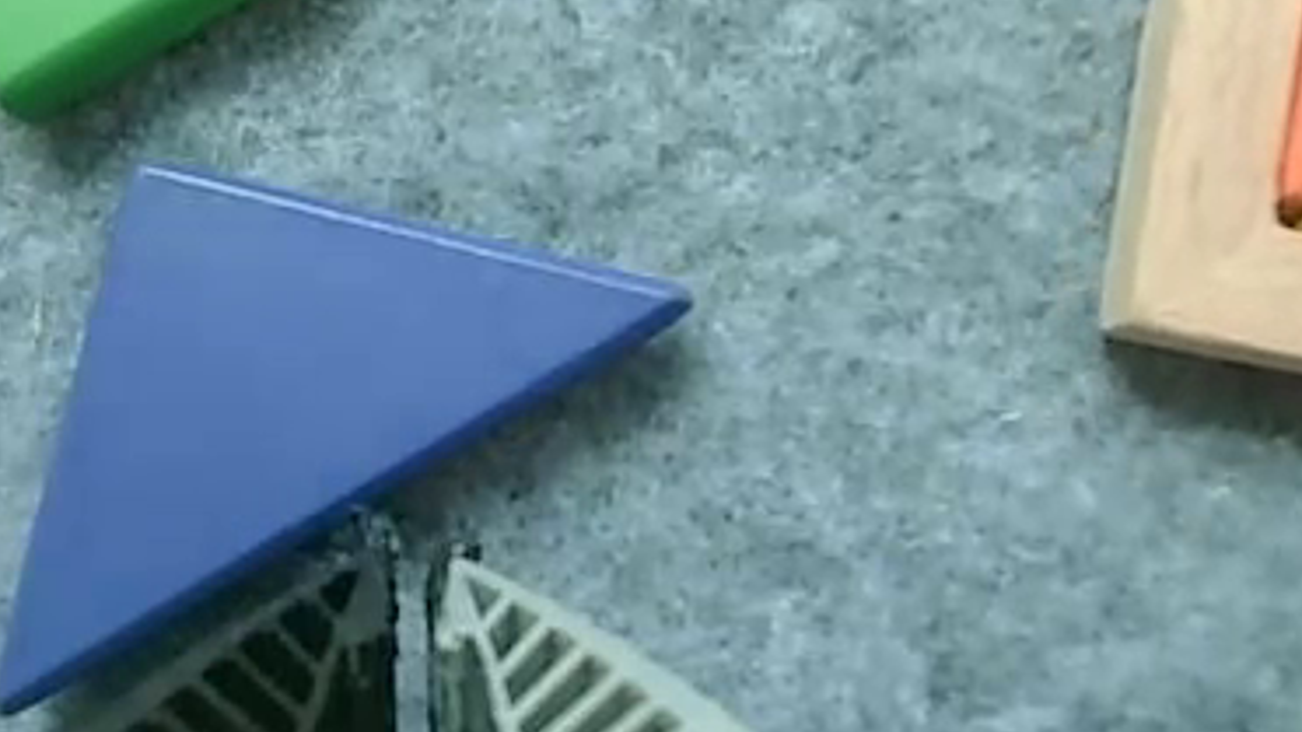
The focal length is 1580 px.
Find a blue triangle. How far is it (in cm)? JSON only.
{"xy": [292, 348], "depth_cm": 12.7}
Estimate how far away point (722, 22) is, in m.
0.137
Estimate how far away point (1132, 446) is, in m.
0.130
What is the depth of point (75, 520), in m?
0.128
